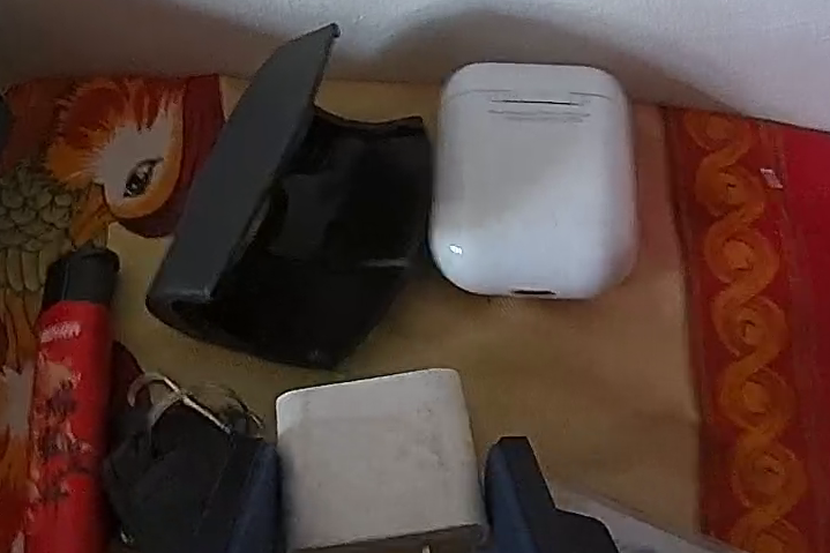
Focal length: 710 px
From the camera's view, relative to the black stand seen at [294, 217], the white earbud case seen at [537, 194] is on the right.
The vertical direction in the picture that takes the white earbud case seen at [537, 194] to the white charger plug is down.
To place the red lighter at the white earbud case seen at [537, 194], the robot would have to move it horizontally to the right in the image.
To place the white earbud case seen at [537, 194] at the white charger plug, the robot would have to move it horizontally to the left in the image.
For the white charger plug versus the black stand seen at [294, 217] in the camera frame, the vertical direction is down.
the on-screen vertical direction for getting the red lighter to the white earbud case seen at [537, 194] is up
